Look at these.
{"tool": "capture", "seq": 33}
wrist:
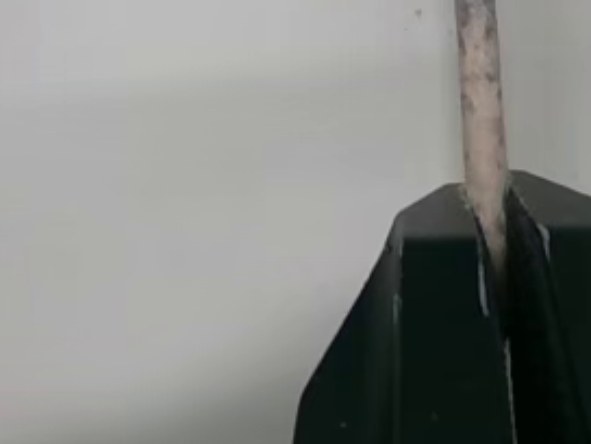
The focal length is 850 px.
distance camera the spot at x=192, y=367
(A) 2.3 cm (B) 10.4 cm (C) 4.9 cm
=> (B) 10.4 cm
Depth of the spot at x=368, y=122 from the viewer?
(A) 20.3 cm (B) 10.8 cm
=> (B) 10.8 cm
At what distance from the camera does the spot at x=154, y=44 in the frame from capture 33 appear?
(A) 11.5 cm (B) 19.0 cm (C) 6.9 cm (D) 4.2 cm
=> (A) 11.5 cm
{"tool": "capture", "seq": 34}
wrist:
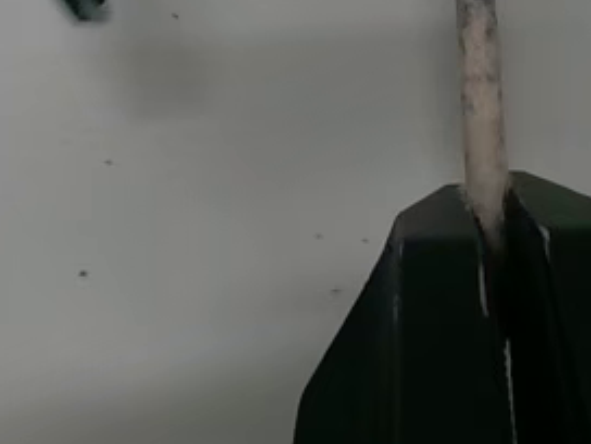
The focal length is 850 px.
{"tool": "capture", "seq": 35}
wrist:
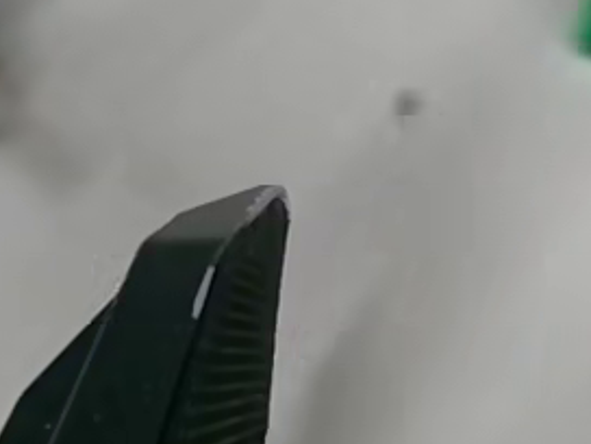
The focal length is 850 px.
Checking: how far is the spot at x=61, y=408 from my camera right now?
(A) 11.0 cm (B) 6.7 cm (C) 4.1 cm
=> (B) 6.7 cm
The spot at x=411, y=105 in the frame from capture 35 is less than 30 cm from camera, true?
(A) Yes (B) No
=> (A) Yes
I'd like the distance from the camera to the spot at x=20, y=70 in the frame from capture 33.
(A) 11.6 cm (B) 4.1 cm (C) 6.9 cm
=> (A) 11.6 cm
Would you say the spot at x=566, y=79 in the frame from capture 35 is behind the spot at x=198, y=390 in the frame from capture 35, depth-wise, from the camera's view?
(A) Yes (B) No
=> (A) Yes
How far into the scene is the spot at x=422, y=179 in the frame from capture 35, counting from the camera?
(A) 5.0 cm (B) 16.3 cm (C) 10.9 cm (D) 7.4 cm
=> (B) 16.3 cm
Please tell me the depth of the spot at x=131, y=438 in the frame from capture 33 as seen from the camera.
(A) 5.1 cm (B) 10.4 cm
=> (B) 10.4 cm
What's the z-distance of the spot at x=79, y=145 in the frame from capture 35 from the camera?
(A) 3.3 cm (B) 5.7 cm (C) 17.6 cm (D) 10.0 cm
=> (C) 17.6 cm
